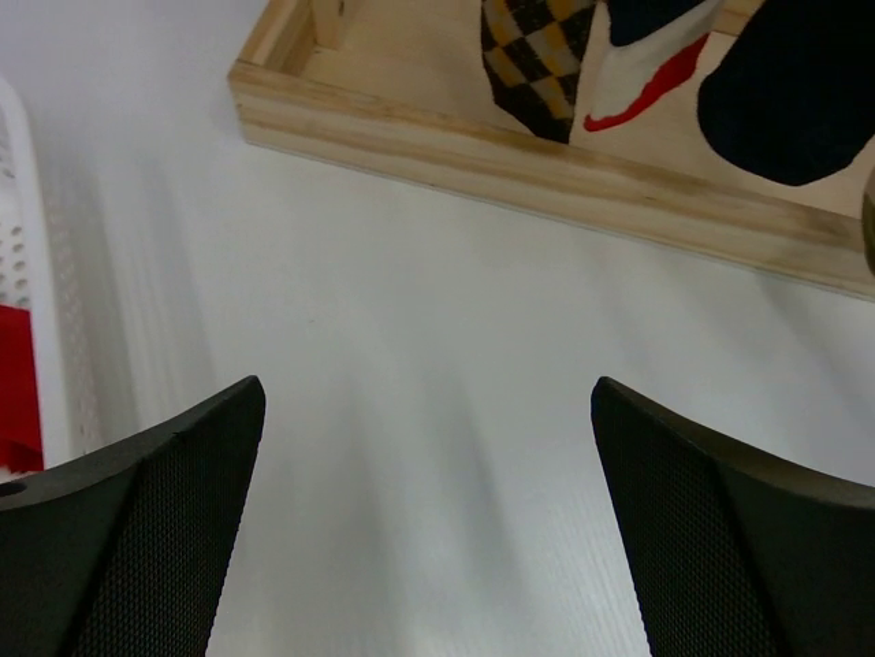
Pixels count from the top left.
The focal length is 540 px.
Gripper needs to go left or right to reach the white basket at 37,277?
left

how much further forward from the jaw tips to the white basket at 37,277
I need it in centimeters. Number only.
6.7

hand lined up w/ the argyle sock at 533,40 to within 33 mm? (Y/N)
N.

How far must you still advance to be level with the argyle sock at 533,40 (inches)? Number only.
7.8

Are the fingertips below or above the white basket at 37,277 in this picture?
Below.

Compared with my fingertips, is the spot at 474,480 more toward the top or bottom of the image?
Bottom.

